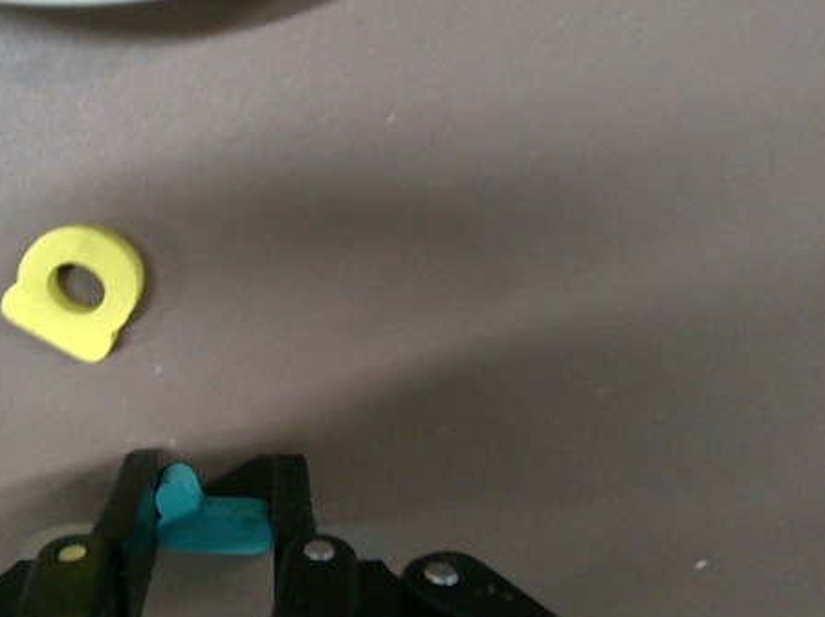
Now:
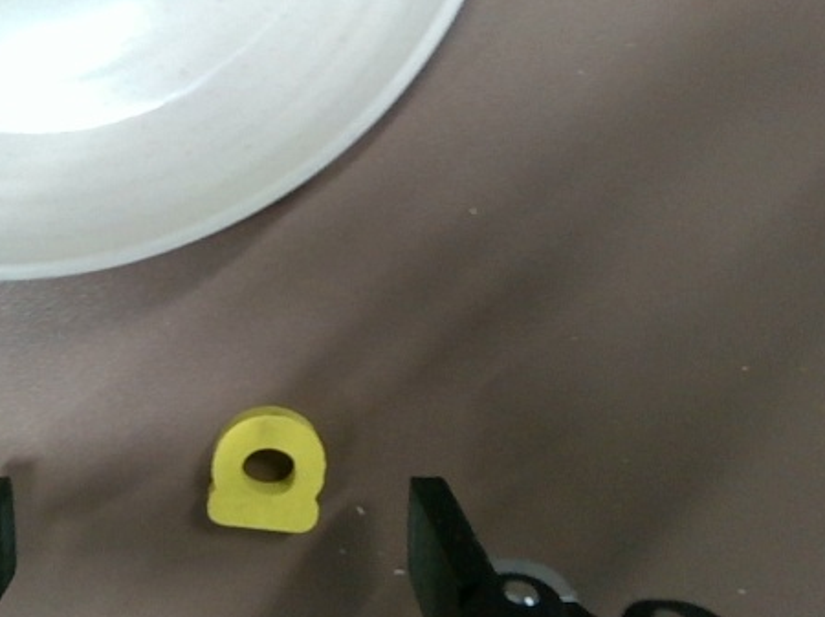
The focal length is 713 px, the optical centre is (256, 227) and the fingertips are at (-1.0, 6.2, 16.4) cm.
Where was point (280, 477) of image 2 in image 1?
[86, 298]
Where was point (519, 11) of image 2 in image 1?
out of view
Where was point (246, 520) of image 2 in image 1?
[35, 326]
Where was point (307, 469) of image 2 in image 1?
[114, 301]
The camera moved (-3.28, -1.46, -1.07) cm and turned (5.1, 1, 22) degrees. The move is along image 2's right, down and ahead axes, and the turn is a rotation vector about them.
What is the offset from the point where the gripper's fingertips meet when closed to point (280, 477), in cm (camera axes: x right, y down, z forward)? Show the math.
In image 1: (86, 298)
Lens distortion: small
Corrected for the turn = (86, 298) rotated by (-5.1, -1, -22) degrees = (122, 424)
Disparity in x = 122 - 280 = -158 px
Pixels from centre = 122 - 256 = -134 px
Depth = (focal length · move right - pixels from centre · move ahead) / disparity = (713 · (-3.28) - (-134) · (-1.07)) / (-158) = (-2338.64 - 143.38) / (-158) = -2482.02 / (-158) = 15.7 cm
Right of the camera = (x - centre x) · depth / focal length = (280 - 256) · 15.7 / 713 = 0.5 cm
Down from the camera = (y - centre y) · depth / focal length = (477 - 227) · 15.7 / 713 = 5.5 cm
From the fingertips = (right, down, depth) - fingertips = (0.5, 5.5, 15.7) - (-1.0, 6.2, 16.4) = (1.5, -0.7, -0.7) cm
Between the fingers? yes
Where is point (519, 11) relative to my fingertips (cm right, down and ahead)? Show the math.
In image 1: out of view, so can't triangulate
Estimated depth ≈ 16.6 cm
Right of the camera = (x - centre x) · depth / focal length = (519 - 256) · 16.6 / 713 = 6.1 cm
Down from the camera = (y - centre y) · depth / focal length = (11 - 227) · 16.6 / 713 = -5.0 cm
From the fingertips = (right, down, depth) - fingertips = (6.1, -5.0, 16.6) - (-1.0, 6.2, 16.4) = (7.1, -11.2, 0.2) cm
Between the fingers? no
